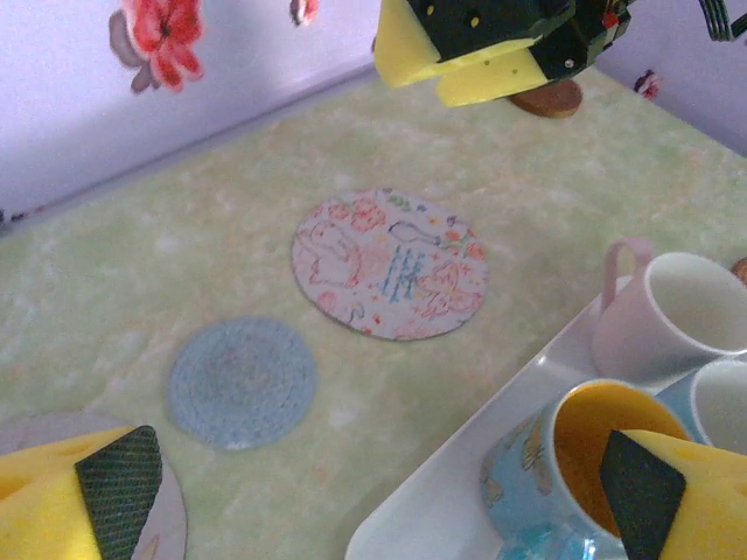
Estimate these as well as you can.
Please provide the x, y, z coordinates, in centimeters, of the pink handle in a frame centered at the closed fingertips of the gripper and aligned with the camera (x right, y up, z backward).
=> [20.5, 5.2, -25.4]
